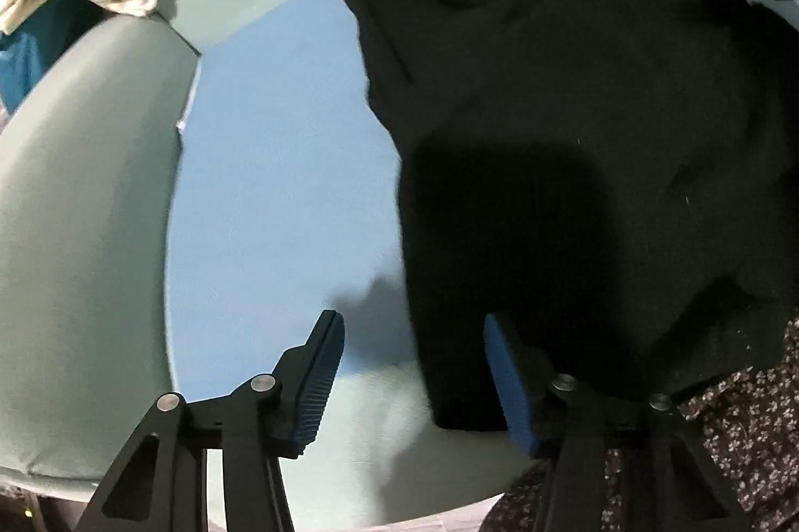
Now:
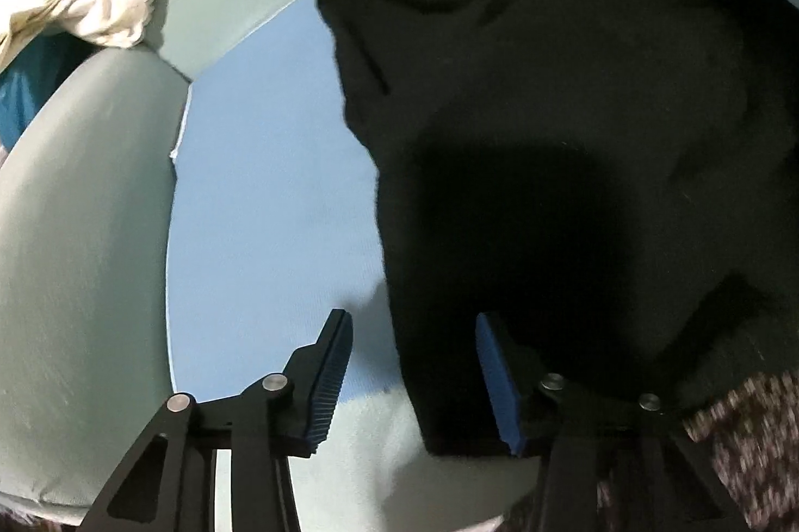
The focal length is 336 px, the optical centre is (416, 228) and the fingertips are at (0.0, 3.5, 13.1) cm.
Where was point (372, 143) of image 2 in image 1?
[394, 127]
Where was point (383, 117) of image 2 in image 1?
[405, 103]
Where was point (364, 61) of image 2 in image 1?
[388, 46]
